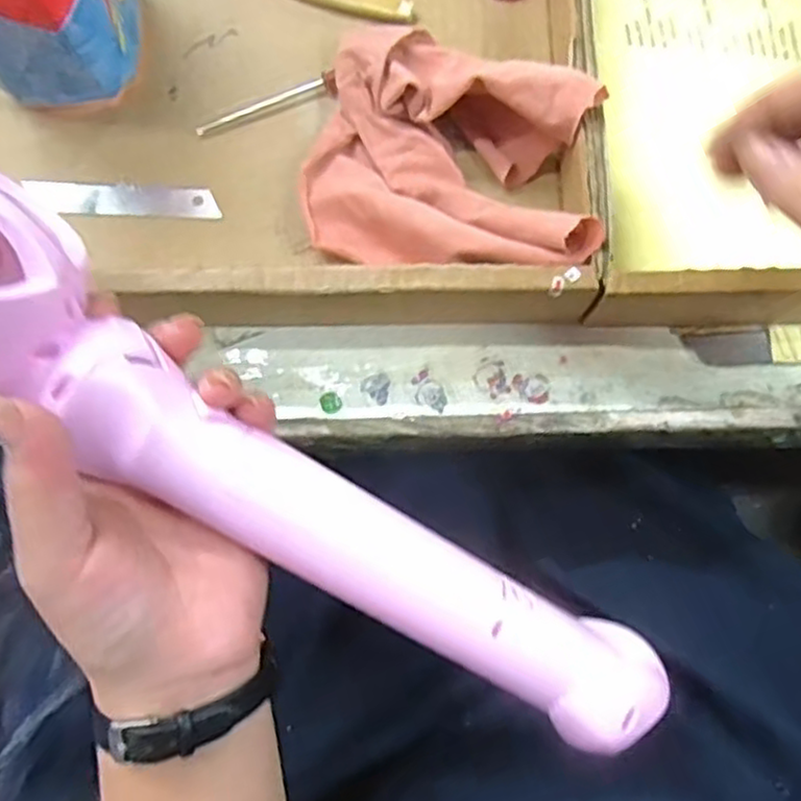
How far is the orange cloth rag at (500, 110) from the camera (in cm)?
36.5
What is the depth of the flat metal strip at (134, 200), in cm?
38.0
